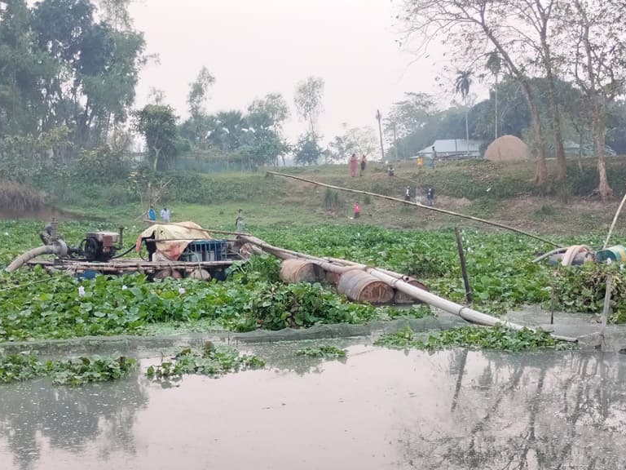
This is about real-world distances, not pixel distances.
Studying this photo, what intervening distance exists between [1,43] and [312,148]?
25329mm

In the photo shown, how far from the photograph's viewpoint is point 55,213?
37.1 metres

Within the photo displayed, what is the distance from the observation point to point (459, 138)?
223ft

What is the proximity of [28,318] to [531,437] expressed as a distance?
6.51 metres

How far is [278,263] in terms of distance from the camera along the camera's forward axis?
13.9 meters

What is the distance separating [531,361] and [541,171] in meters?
29.1

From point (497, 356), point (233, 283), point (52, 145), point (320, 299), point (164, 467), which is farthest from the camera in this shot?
point (52, 145)

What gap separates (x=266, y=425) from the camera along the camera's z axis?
5655 mm

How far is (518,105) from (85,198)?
105ft

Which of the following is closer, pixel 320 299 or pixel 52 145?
pixel 320 299

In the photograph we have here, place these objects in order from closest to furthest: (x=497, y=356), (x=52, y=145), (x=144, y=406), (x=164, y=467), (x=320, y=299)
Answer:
(x=164, y=467), (x=144, y=406), (x=497, y=356), (x=320, y=299), (x=52, y=145)

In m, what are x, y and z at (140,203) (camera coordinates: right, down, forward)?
(-8.73, -1.59, 38.97)

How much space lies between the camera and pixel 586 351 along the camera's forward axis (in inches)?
311

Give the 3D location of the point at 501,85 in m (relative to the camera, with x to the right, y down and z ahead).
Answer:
(12.17, -9.65, 49.44)

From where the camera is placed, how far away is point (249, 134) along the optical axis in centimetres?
6332

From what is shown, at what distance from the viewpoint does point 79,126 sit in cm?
5087

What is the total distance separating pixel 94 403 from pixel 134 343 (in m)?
2.18

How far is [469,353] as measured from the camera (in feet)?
26.0

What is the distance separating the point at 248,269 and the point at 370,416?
330 inches

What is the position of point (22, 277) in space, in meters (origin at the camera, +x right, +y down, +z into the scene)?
(-5.00, 0.72, 13.25)

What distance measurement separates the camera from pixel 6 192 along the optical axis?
36.1 metres

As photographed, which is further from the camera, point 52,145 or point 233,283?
point 52,145

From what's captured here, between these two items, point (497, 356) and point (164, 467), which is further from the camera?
point (497, 356)
